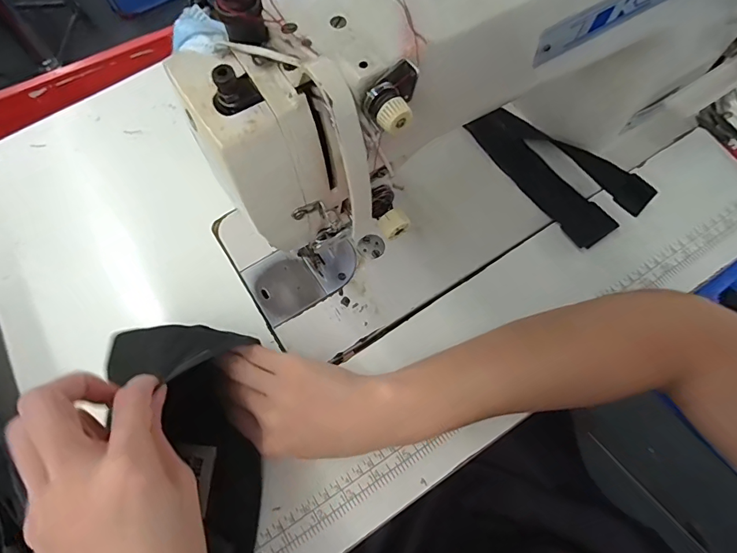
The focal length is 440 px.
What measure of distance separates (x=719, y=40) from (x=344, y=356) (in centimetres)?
40.0

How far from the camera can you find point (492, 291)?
384 millimetres

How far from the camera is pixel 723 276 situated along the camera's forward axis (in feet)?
1.401

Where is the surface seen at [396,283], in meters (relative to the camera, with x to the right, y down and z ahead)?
(0.024, 0.006, 0.385)

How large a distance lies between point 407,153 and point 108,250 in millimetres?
312

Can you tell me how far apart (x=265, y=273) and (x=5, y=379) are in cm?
23.6

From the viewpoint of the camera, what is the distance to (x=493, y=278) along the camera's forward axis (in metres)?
0.387

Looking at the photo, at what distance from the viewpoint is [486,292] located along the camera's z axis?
384mm

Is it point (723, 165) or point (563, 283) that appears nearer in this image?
point (563, 283)

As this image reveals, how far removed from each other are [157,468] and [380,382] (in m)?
0.147

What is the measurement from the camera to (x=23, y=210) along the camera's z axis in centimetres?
42.8

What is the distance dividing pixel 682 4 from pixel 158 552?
1.522ft

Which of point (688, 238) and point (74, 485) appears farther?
point (688, 238)

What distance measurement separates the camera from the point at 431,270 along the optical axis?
393 mm

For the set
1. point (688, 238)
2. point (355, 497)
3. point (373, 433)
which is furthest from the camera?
point (688, 238)

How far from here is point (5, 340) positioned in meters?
0.369

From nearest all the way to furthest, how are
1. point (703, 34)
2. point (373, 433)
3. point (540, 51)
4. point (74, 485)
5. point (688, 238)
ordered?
point (74, 485) → point (540, 51) → point (373, 433) → point (703, 34) → point (688, 238)

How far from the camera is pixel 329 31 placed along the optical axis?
0.647 ft

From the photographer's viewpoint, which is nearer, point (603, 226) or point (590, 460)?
point (603, 226)

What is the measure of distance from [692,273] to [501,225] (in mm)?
161

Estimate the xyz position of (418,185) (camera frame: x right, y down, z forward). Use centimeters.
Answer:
(4.8, -8.9, 43.0)

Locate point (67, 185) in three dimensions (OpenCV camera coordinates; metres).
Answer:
(-0.312, -0.094, 0.435)

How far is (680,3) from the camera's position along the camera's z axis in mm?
322
